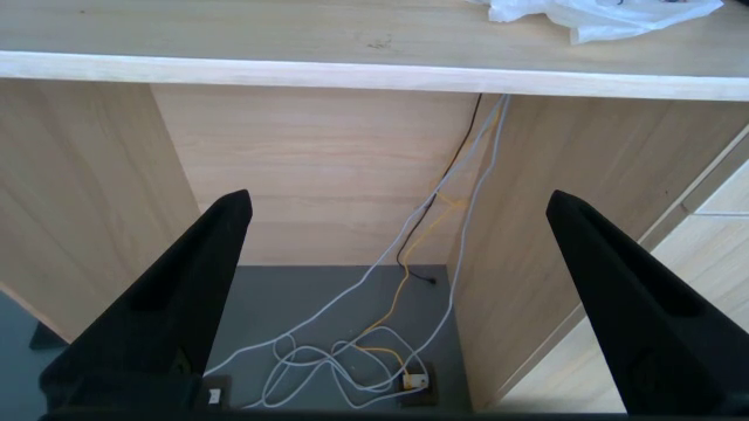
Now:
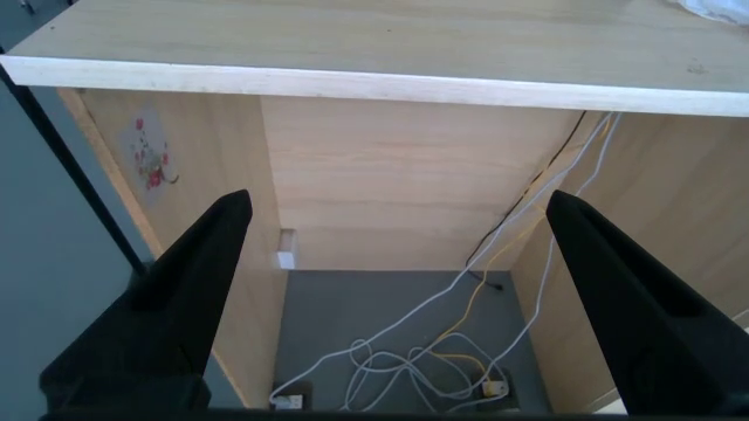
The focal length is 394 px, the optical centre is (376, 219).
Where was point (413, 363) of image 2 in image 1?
[335, 356]
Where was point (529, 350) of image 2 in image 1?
[456, 343]
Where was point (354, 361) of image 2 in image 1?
[275, 355]
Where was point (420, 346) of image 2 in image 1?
[345, 340]
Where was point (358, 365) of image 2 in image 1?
[280, 359]
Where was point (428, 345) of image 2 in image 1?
[353, 339]
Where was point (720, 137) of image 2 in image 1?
[571, 121]
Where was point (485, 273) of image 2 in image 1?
[420, 267]
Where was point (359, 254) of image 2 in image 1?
[289, 248]
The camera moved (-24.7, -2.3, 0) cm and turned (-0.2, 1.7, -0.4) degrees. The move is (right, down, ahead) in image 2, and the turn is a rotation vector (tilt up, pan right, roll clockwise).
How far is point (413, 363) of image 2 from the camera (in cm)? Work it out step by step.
In image 1: (335, 356)
Lens distortion: small
Without the rotation = (335, 356) rotated by (0.2, -1.7, 0.4) degrees = (322, 355)
Parallax in x = 322 - 413 = -91 px
Pixels from centre = 322 - 376 = -54 px
Depth = (focal length · move right - pixels from centre · move ahead) / parallax = (394 · (-24.7) - (-54) · 0) / (-91) = (-9731.8 - 0) / (-91) = -9731.8 / (-91) = 106.9 cm
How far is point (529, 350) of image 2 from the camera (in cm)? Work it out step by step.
In image 1: (456, 343)
Lens distortion: small
Without the rotation = (456, 343) rotated by (0.2, -1.7, 0.4) degrees = (443, 341)
Parallax in x = 443 - 529 = -86 px
Pixels from centre = 443 - 376 = 67 px
Depth = (focal length · move right - pixels from centre · move ahead) / parallax = (394 · (-24.7) - 67 · 0) / (-86) = (-9731.8 - 0) / (-86) = -9731.8 / (-86) = 113.2 cm
